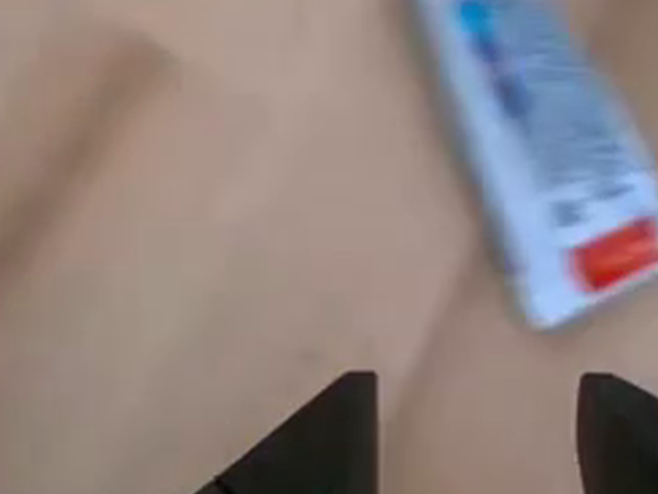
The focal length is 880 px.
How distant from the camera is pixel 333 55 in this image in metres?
0.180

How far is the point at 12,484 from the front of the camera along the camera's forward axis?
15.6cm

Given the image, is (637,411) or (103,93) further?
(103,93)

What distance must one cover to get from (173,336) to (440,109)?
0.070 m

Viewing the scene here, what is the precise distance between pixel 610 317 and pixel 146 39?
0.108 meters

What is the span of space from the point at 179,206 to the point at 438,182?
51 millimetres

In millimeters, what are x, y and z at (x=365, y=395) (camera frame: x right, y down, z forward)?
(4, 17, 100)

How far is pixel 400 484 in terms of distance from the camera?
0.525 feet

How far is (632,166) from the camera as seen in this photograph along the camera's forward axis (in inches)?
6.69

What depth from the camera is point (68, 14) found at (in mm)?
178

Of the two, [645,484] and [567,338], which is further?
[567,338]

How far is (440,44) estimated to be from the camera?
169mm

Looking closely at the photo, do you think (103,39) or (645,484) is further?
(103,39)

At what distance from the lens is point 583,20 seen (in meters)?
0.186

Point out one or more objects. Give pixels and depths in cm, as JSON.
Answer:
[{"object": "tube", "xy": [519, 109], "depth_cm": 16.4}]

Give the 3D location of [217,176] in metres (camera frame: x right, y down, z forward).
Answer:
(-0.021, -0.013, 0.172)

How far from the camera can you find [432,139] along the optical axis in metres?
0.177

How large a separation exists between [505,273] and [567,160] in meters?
0.025
